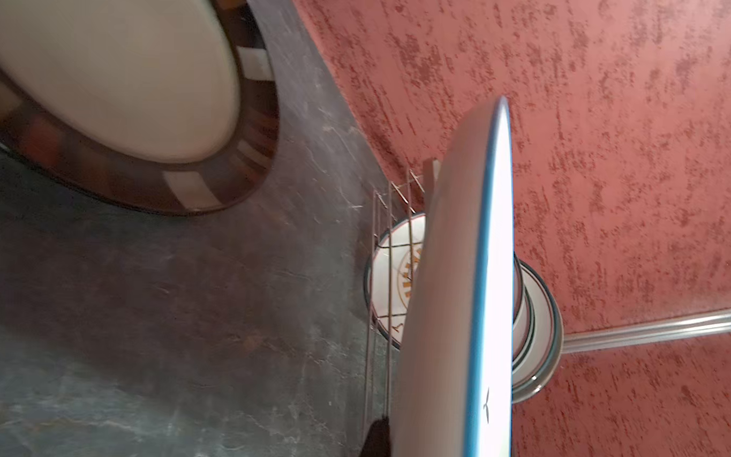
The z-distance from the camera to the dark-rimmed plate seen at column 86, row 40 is 21.1 cm.
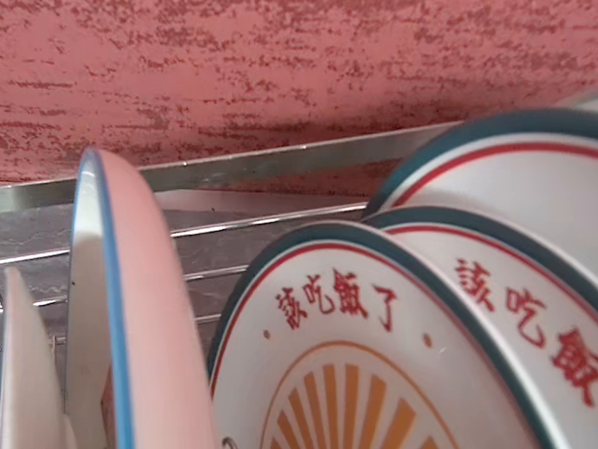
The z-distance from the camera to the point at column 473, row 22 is 29.2 cm.
